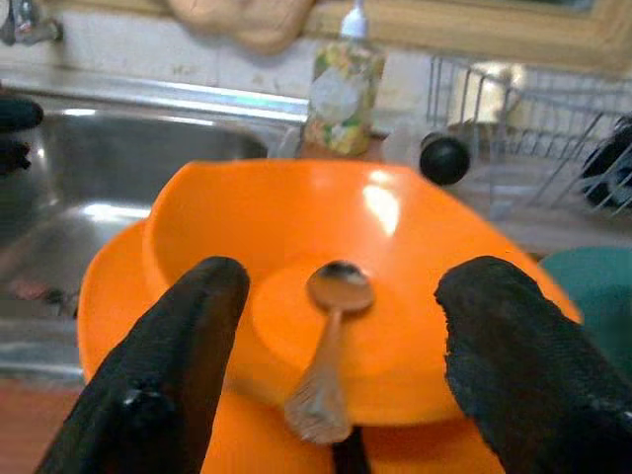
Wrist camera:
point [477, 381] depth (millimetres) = 83
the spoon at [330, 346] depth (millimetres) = 190
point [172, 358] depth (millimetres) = 62
